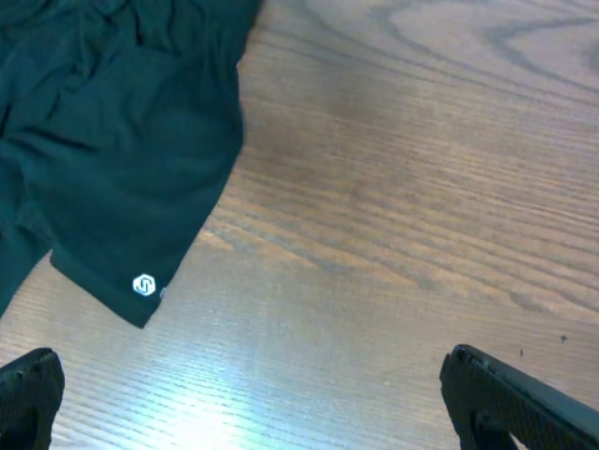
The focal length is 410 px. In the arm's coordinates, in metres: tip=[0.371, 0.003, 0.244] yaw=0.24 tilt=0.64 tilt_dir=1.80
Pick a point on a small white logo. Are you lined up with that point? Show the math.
Small white logo: at (144, 283)
Going straight down, the gripper lands at: (249, 320)
Error right in the picture ≈ -0.089 m
Error up in the picture ≈ 0.031 m
Picture right, in the arm's axes = (cos(yaw), sin(yaw)) = (cos(0.24), sin(0.24)) = (0.971, 0.238)
Picture up, in the arm's axes = (-sin(yaw), cos(yaw)) = (-0.238, 0.971)
Move = error right * picture right + error up * picture up = -0.089 * (0.971, 0.238) + 0.031 * (-0.238, 0.971) = (-0.094, 0.009) m
New position = tip + move = (0.371, 0.003) + (-0.094, 0.009) = (0.277, 0.012) m
Length of the move = sqrt((-0.094)^2 + 0.009^2) = 0.094 m
Lined up (within 0.02 m)? 0.094 >= 0.02, so no
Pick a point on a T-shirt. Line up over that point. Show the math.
T-shirt: at (46, 108)
Going straight down, the gripper lands at: (249, 320)
Error right in the picture ≈ -0.185 m
Error up in the picture ≈ 0.186 m
Picture right, in the arm's axes = (cos(yaw), sin(yaw)) = (cos(0.24), sin(0.24)) = (0.971, 0.238)
Picture up, in the arm's axes = (-sin(yaw), cos(yaw)) = (-0.238, 0.971)
Move = error right * picture right + error up * picture up = -0.185 * (0.971, 0.238) + 0.186 * (-0.238, 0.971) = (-0.224, 0.137) m
New position = tip + move = (0.371, 0.003) + (-0.224, 0.137) = (0.147, 0.140) m
Length of the move = sqrt((-0.224)^2 + 0.137^2) = 0.263 m
Lined up before the move (within 0.02 m)? 0.263 >= 0.02, so no
